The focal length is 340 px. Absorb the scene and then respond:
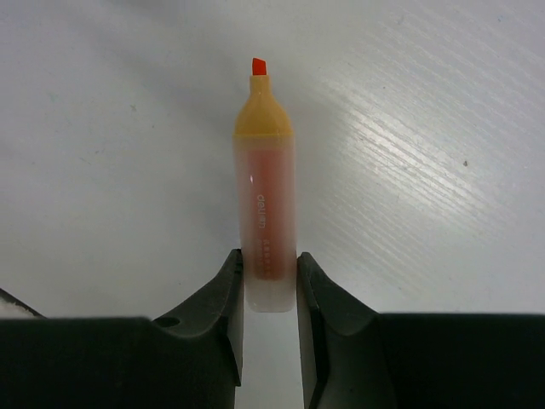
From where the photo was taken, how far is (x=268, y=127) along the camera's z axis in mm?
116

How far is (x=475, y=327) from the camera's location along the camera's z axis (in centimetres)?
3.4

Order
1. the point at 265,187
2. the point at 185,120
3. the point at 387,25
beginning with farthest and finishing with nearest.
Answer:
the point at 185,120 > the point at 387,25 > the point at 265,187

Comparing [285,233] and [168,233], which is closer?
[285,233]

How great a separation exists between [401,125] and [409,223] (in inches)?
2.08

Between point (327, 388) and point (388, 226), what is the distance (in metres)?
0.131

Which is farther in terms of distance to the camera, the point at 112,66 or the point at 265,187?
the point at 112,66

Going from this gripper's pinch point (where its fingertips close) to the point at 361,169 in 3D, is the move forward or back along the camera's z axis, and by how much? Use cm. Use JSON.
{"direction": "forward", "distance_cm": 3.1}

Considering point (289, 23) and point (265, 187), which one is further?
point (289, 23)

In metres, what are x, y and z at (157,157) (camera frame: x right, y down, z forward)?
(-0.068, -0.028, 0.191)

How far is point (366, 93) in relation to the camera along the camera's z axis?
0.559 feet

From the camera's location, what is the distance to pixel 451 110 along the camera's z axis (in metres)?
0.168

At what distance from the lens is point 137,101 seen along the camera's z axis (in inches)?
7.27

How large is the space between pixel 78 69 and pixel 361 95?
15.5cm

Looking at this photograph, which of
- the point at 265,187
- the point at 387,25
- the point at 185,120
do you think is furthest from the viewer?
the point at 185,120

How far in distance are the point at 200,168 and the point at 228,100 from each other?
0.041m

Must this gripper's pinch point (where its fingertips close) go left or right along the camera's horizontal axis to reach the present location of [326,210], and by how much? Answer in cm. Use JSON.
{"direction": "right", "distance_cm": 3.0}

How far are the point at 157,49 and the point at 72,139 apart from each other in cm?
7.3

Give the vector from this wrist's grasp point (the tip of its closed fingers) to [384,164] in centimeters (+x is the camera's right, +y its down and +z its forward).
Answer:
(5.9, -4.6, 2.9)

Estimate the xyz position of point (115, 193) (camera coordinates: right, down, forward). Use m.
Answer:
(-0.096, -0.008, 0.199)

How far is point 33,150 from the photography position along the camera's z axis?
0.198 metres

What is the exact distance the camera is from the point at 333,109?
174 millimetres

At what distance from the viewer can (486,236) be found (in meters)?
0.180

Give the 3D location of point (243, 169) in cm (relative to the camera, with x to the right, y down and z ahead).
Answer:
(-1.2, -1.3, 12.2)

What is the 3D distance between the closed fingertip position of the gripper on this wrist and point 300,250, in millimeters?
48

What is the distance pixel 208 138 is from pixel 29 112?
108 mm

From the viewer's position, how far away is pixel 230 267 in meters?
0.120
